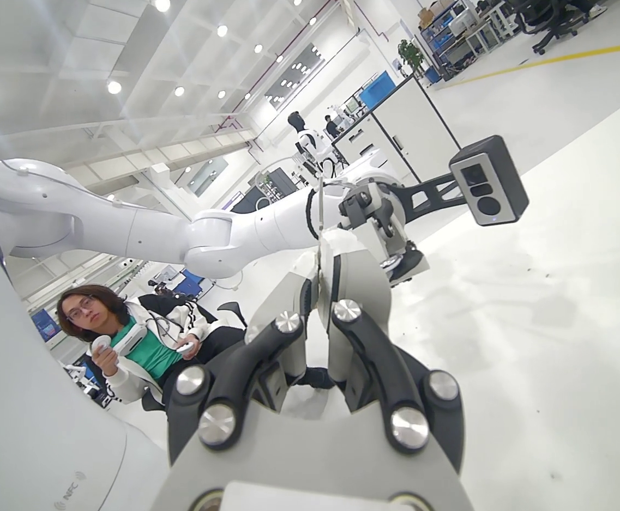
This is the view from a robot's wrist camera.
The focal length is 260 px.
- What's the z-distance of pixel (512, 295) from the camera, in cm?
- 30cm.
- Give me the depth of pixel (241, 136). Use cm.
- 544cm.
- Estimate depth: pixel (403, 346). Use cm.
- 36cm.
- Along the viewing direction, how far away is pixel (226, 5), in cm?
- 348cm.
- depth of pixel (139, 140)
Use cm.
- 437cm.
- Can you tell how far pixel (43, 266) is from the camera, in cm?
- 395cm.
